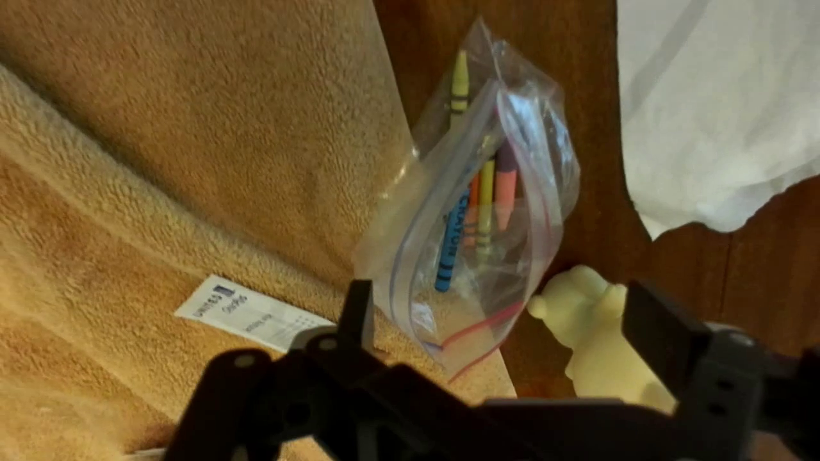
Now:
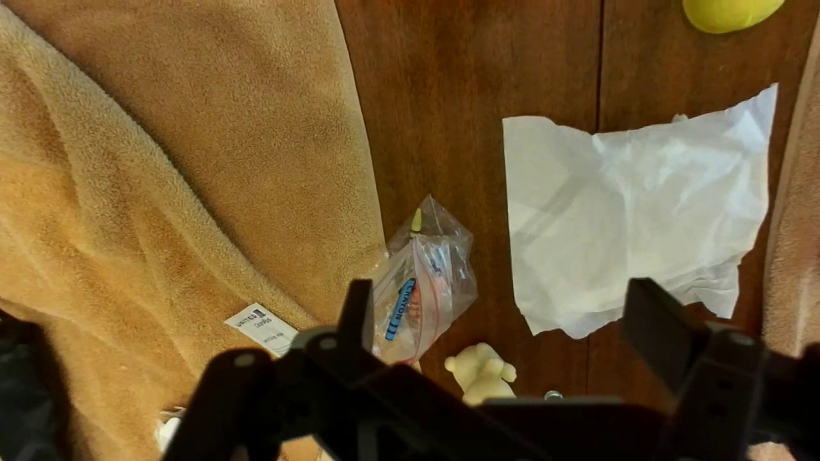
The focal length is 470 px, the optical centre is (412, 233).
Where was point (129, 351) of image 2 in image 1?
[34, 389]
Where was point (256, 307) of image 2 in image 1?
[216, 282]
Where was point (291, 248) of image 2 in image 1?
[251, 171]
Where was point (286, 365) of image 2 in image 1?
on the gripper
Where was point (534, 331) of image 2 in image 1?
[654, 234]
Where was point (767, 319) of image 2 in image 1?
out of view
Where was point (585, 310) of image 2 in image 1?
[739, 184]
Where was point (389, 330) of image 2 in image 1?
[441, 276]
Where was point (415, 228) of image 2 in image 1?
[459, 90]
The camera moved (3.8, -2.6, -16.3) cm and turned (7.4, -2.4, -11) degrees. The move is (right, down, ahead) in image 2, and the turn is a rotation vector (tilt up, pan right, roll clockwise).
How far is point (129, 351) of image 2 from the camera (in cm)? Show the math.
Same point in image 1: (34, 389)
Lens distortion: small
Without the rotation = (34, 389) rotated by (-7.4, 2.4, 11) degrees = (22, 377)
Disparity in x = 22 − 129 = -107 px
Pixels from centre = 22 − 412 = -390 px
Depth = (focal length × move right − pixels from centre × move ahead) ÷ disparity = (470 × 3.8 − (-390) × (-16.3)) ÷ (-107) = (1786 − 6357) ÷ (-107) = -4571 ÷ (-107) = 42.7 cm
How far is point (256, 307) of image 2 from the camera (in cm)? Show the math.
Same point in image 1: (216, 282)
Lens distortion: small
Without the rotation = (216, 282) rotated by (-7.4, 2.4, 11) degrees = (224, 306)
Disparity in x = 224 − 256 = -32 px
Pixels from centre = 224 − 412 = -188 px
Depth = (focal length × move right − pixels from centre × move ahead) ÷ disparity = (470 × 3.8 − (-188) × (-16.3)) ÷ (-32) = (1786 − 3064.4) ÷ (-32) = -1278.4 ÷ (-32) = 40.0 cm
